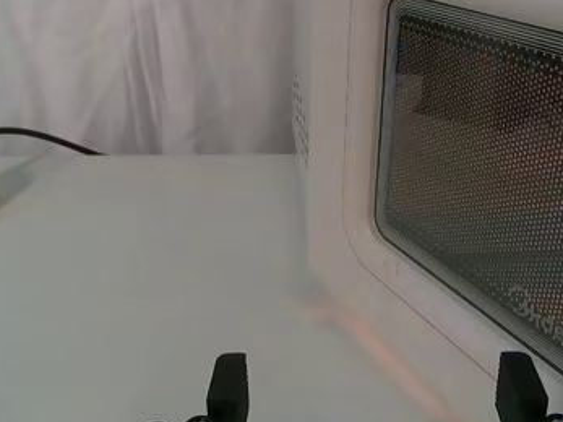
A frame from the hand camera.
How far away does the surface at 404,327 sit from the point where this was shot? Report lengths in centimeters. It's 32 cm away.
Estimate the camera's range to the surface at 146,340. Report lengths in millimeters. It's about 375 mm away.
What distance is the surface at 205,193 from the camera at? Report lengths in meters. Its depth is about 0.55 m.
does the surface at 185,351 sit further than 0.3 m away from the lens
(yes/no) yes
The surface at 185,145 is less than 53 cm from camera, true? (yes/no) no
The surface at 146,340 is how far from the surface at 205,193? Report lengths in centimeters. Looks like 19 cm.
